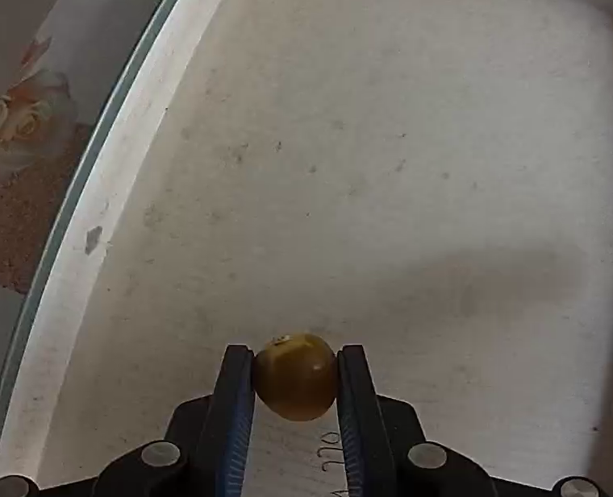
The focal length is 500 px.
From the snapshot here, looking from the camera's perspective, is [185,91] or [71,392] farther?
[185,91]

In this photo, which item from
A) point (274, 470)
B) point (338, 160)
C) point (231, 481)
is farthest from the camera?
point (338, 160)

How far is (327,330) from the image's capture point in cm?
14.2

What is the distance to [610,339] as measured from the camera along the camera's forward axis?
0.143 m

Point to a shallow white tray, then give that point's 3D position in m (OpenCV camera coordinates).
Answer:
(413, 134), at (0.035, -0.037, 0.158)

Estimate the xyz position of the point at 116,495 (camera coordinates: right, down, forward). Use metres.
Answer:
(-0.028, 0.038, 0.065)

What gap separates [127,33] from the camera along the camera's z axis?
6.68 inches

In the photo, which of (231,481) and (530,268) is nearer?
(231,481)

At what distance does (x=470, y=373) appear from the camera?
139mm

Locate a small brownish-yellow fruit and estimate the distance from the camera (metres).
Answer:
[296, 378], 0.110 metres

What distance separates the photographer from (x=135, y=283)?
0.474ft

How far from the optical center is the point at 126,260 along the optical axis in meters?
0.146

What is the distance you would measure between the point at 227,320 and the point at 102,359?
0.041 meters

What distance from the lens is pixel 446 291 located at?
145 mm

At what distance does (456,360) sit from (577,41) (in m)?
0.142

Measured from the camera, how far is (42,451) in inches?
5.09

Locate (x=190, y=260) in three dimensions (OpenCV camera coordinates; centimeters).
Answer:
(-3.5, 0.4, 14.6)

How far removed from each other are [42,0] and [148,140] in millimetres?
987
